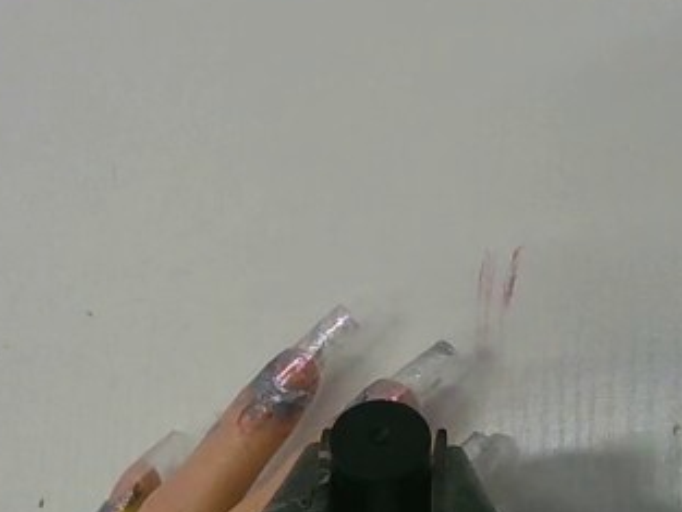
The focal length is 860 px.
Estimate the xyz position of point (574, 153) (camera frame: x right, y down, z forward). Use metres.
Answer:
(0.046, -0.020, 0.167)

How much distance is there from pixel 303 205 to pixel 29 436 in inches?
4.62

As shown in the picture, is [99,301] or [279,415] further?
[99,301]

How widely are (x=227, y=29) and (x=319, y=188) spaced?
0.06 meters

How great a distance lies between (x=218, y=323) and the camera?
0.22 meters

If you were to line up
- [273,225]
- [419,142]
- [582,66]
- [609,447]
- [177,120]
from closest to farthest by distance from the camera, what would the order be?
[609,447]
[582,66]
[419,142]
[273,225]
[177,120]

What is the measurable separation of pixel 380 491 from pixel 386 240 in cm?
8.5

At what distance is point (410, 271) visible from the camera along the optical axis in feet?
0.61

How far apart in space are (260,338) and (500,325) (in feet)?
0.21

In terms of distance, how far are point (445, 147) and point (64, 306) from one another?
0.443 feet

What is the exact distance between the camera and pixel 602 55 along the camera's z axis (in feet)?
0.56

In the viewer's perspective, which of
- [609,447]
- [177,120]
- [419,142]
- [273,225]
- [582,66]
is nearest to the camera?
[609,447]

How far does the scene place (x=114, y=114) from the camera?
0.888ft

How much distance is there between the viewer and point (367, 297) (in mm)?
191

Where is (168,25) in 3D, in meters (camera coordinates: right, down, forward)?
(-0.049, -0.066, 0.264)

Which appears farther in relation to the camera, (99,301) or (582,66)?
(99,301)

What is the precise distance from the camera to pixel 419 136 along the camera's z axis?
7.60 inches

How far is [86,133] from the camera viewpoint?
0.911ft

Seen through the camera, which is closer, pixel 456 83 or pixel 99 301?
pixel 456 83

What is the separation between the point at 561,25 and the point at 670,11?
0.02m

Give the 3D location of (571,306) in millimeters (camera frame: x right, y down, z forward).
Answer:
(44, 9, 159)

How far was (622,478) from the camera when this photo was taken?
0.14m

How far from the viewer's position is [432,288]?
0.591 feet
